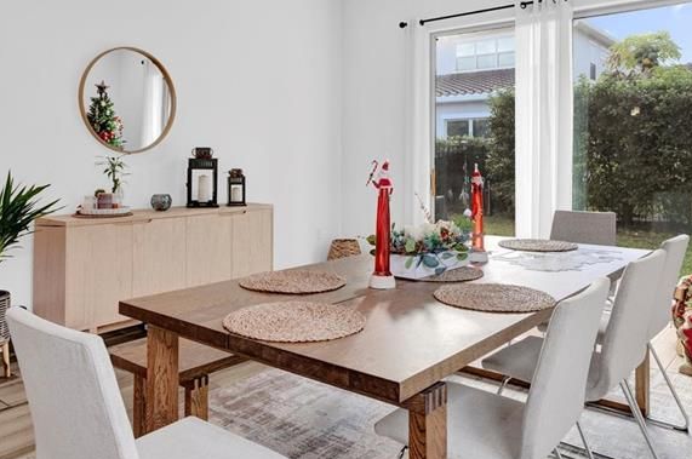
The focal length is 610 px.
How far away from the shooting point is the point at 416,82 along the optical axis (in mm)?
5235

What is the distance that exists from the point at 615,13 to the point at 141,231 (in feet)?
12.1

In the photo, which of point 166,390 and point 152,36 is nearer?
point 166,390

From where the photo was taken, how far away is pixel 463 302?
72.3 inches

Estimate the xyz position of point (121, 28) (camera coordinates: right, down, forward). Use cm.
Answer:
(-153, -138, 398)

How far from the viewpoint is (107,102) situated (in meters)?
3.94

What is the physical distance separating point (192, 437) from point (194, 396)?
50 centimetres

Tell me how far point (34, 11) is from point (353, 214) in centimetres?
324

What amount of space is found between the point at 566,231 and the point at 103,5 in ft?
10.7

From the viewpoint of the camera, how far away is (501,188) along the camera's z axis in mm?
5004

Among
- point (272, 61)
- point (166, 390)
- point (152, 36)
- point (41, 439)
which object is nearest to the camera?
point (41, 439)

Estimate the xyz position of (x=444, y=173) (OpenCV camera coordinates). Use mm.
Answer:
(861, -507, 5383)

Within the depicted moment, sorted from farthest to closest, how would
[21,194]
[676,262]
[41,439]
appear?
[21,194] > [676,262] > [41,439]

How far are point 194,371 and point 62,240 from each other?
69.5 inches

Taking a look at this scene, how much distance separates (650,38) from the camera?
14.1 feet

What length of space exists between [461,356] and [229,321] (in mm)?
596

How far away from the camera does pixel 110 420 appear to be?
3.71 feet

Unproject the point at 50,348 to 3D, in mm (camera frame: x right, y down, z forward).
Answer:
(-558, 219, 1163)

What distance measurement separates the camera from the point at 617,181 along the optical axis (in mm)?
4486

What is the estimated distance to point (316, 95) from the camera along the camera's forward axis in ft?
18.2

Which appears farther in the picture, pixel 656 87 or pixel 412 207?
pixel 412 207

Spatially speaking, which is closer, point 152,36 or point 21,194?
point 21,194

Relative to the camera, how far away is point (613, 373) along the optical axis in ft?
6.42
